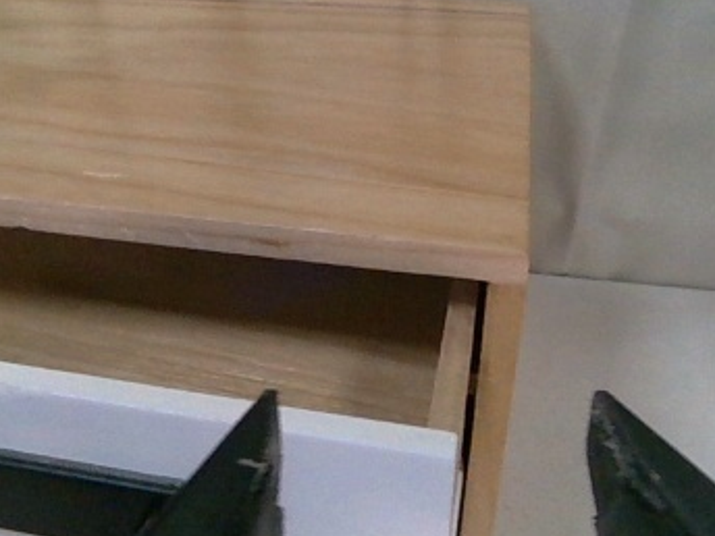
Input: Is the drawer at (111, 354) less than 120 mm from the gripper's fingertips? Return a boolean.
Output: false
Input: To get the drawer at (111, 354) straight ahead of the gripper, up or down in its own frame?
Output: down
